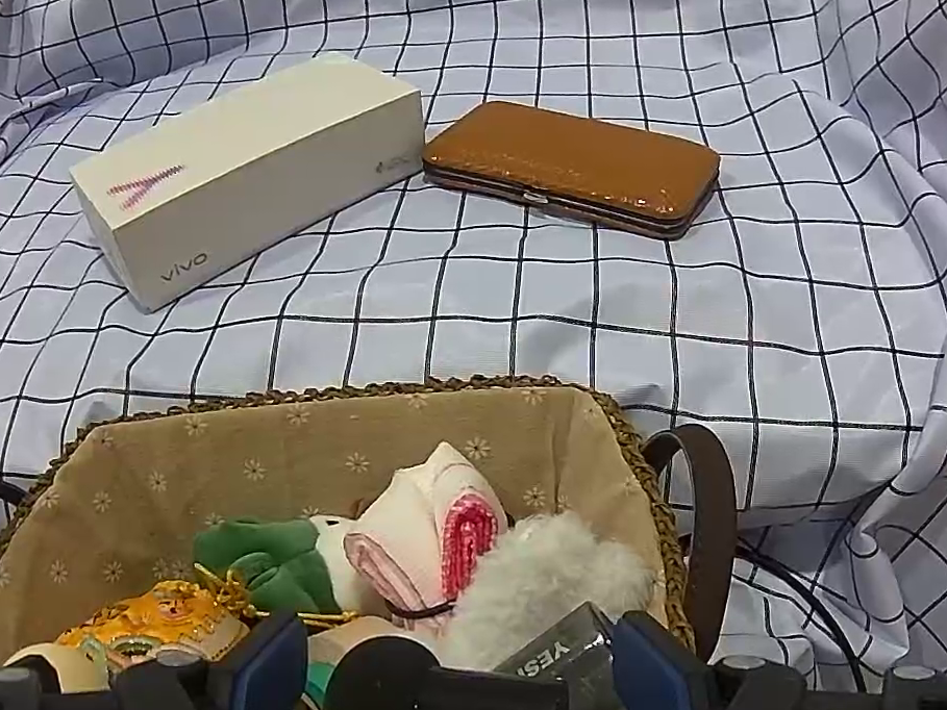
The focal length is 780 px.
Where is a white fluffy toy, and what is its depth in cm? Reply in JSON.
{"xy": [551, 565], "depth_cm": 20.1}
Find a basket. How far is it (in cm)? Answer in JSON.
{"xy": [106, 523], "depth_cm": 30.3}
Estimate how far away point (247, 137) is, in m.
0.363
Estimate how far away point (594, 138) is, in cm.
39.3
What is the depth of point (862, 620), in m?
0.325
